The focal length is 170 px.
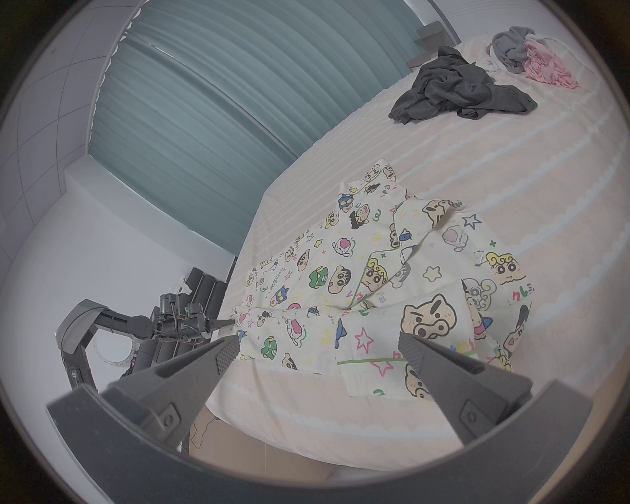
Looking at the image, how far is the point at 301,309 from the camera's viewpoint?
0.293m

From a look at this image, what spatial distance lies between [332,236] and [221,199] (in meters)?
1.867

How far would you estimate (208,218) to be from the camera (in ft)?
6.266

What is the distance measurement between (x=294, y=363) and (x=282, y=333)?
0.063 m

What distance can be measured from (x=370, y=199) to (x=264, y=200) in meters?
1.010

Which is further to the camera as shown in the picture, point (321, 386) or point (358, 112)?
point (358, 112)

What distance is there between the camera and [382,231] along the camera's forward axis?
0.914 ft

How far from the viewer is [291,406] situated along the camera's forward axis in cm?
20.5

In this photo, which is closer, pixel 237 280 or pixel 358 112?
pixel 237 280

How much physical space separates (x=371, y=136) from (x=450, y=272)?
0.575 m

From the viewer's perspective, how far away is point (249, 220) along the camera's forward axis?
6.643 ft

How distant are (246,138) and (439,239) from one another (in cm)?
168.7

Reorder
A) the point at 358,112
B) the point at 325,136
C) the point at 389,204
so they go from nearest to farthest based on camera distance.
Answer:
the point at 389,204 < the point at 358,112 < the point at 325,136

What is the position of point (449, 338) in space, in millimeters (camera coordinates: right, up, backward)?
(119, -75, -115)

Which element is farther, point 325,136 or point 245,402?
point 325,136

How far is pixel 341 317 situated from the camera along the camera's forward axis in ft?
0.688

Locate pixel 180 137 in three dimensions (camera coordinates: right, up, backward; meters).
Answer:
(-1.323, 1.126, -1.186)

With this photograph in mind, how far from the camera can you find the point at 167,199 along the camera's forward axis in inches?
64.08

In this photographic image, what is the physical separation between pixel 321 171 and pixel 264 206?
530 mm

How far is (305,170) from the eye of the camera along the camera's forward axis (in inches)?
33.41

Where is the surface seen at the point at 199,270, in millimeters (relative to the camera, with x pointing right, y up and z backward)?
(-1481, -234, -1926)

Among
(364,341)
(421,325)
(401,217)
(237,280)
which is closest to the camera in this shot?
(421,325)

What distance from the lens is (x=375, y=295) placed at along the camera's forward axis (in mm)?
228
